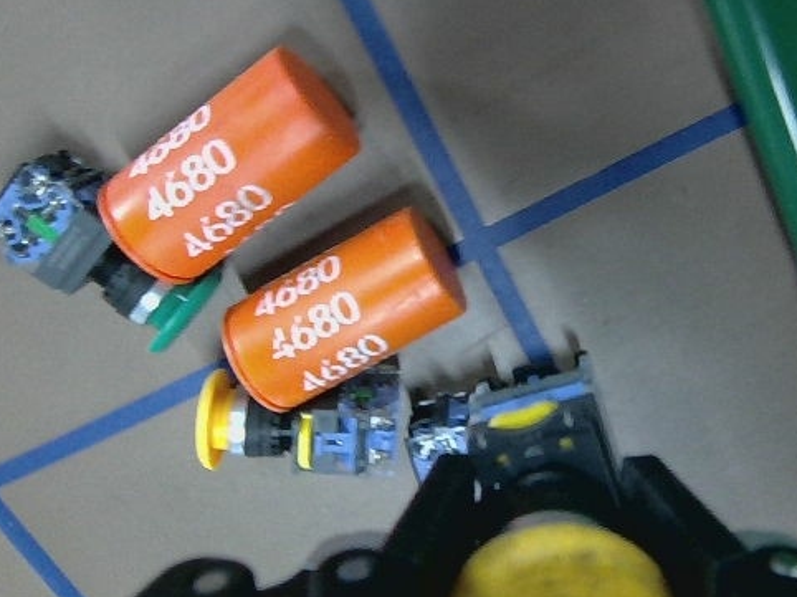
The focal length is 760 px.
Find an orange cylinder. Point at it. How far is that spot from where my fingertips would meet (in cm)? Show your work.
Where the fingertips would meet: pixel (554, 484), depth ≈ 16.0 cm
Orange cylinder: pixel (276, 131), depth ≈ 24.8 cm
Ahead = object depth − fingertip depth = 24.8 − 16.0 = 8.8 cm
Right of the fingertips ≈ -8.4 cm
Down from the fingertips ≈ -8.3 cm
Straight-line distance = √(ahead² + right² + down²) = √(8.8² + (-8.4)² + (-8.3)²) = 14.7 cm
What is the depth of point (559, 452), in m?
0.15
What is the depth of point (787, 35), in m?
0.23
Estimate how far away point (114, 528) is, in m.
0.34
